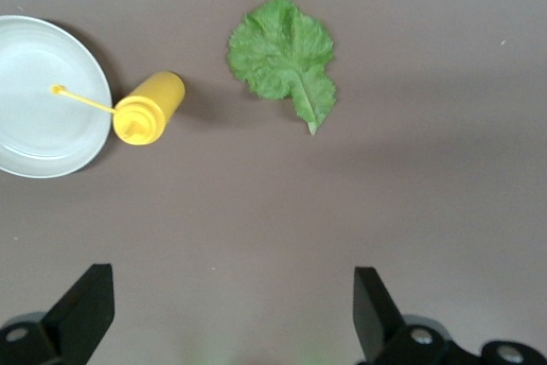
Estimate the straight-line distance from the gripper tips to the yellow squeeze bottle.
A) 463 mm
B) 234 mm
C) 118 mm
B)
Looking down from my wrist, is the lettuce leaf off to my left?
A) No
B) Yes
A)
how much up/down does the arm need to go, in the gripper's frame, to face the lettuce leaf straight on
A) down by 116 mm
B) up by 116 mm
B)
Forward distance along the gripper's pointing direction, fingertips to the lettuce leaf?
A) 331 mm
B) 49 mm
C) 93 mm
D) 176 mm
A)
